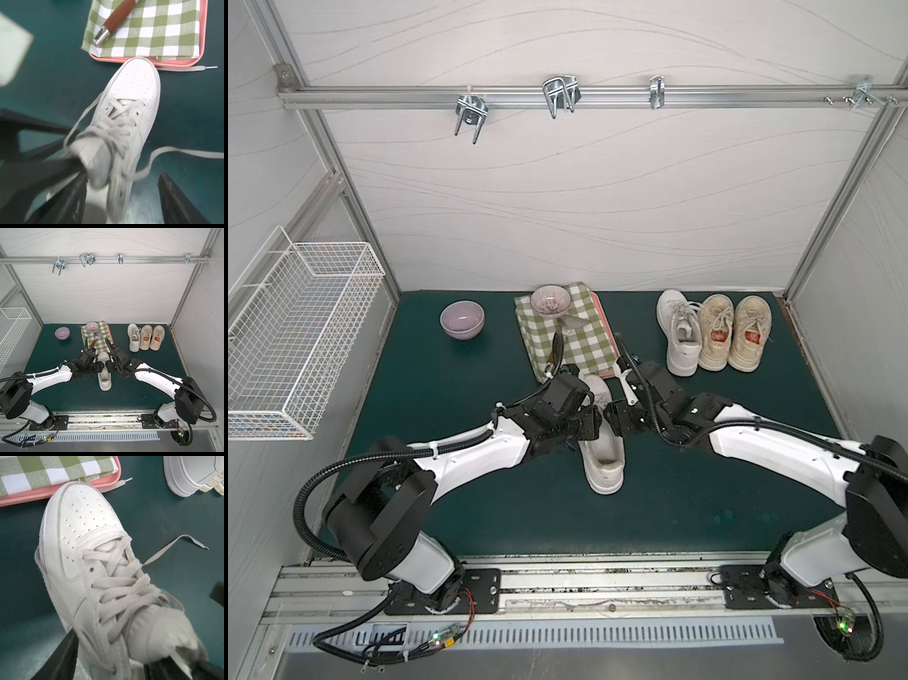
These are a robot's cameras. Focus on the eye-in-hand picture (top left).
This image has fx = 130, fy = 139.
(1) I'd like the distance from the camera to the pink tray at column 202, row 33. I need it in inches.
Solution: 8 in
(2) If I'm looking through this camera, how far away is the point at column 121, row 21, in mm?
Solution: 253 mm
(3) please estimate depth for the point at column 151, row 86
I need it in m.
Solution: 0.17 m
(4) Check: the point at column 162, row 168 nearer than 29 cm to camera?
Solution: Yes
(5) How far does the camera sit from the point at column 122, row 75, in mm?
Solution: 192 mm
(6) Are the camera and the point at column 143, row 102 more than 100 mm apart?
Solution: Yes
